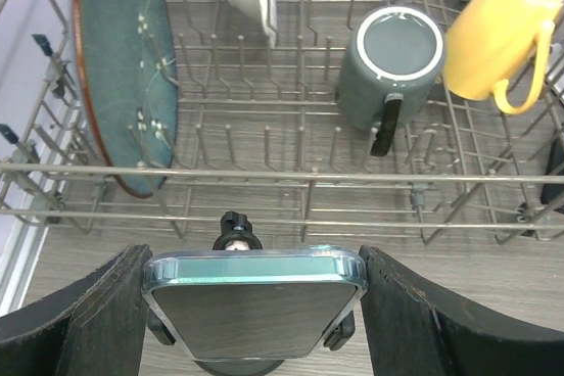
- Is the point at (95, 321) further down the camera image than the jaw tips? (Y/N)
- Y
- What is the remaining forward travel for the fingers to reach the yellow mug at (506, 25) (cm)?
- 25.9 centimeters
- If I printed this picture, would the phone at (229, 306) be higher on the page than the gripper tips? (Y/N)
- N
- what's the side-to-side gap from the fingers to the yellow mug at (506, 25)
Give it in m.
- 0.215 meters right
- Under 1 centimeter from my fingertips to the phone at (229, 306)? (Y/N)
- N
